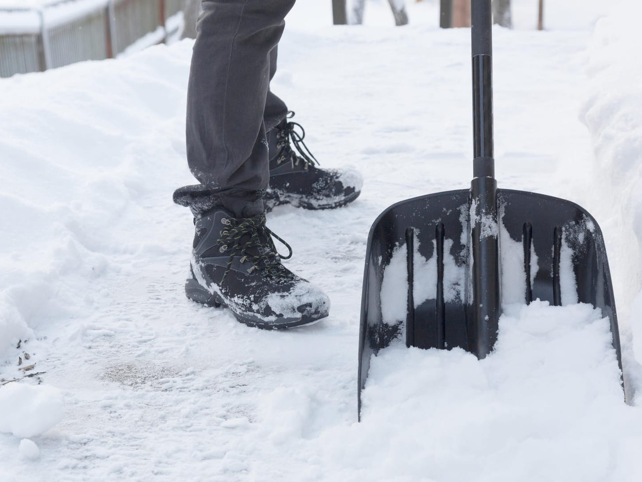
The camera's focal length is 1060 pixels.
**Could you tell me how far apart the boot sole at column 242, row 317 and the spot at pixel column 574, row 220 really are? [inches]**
Just about 25.1 inches.

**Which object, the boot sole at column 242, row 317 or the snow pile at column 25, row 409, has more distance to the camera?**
It's the boot sole.

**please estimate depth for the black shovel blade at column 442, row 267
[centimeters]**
Maybe 177.0 centimeters.

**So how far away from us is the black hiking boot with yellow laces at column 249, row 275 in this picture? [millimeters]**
Estimated at 2026 millimeters.

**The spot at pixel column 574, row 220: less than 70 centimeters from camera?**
No.

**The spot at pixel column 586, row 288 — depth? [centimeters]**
About 169.7 centimeters from the camera.

